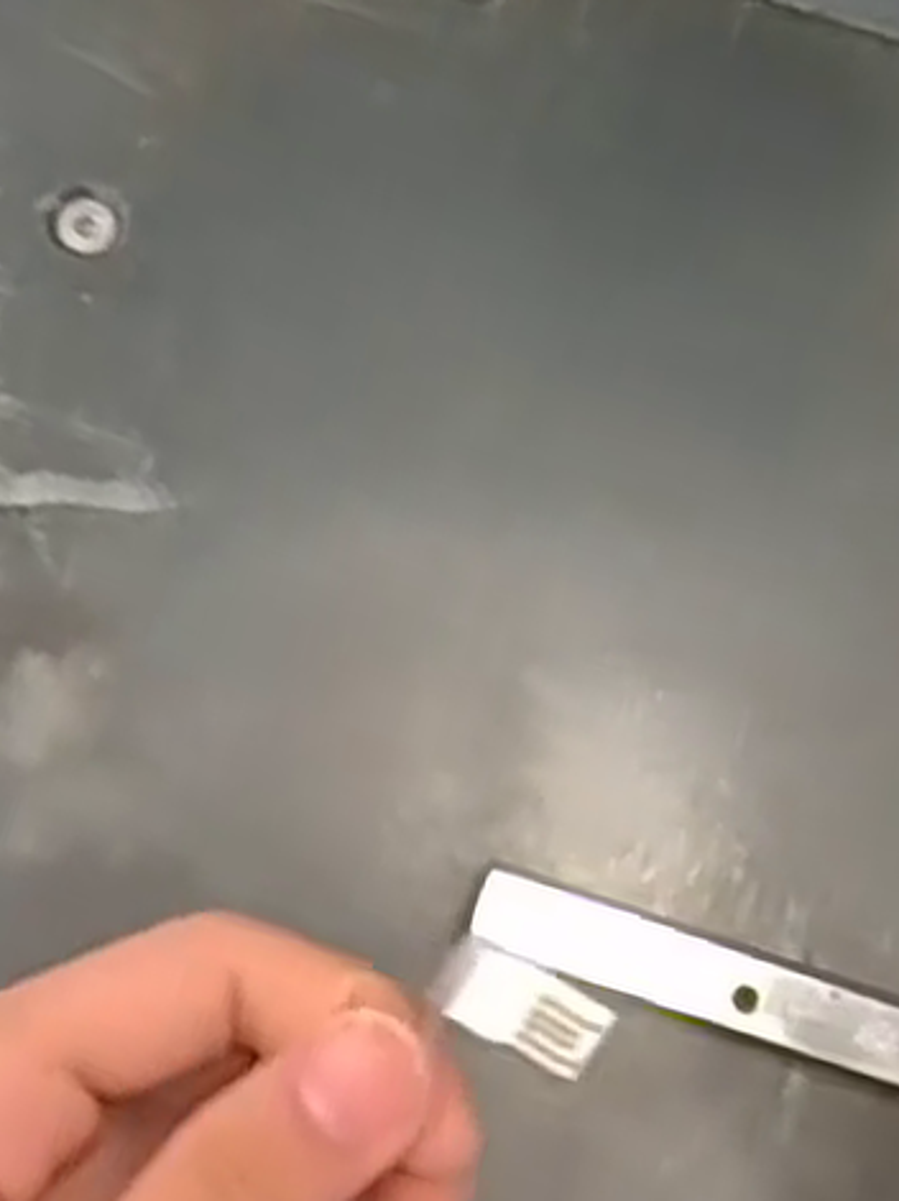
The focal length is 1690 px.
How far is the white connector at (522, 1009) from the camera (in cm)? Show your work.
Opposite edges: (439, 968), (599, 1047)
Physical size ≈ 2.2 cm
Apparent size = √((599 − 439)² + (1047 − 968)²) = 178 px
Distance = focal length × physical size ÷ apparent size = 1690 × 2.2 ÷ 178 = 20.9 cm
